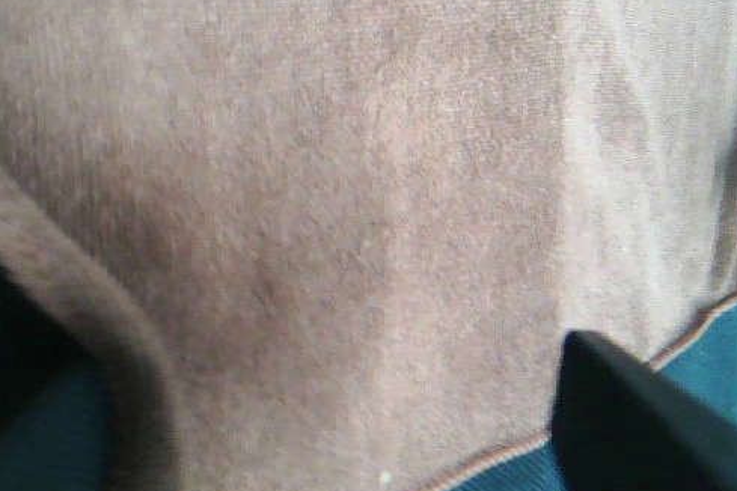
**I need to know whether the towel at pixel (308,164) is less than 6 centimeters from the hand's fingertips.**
yes

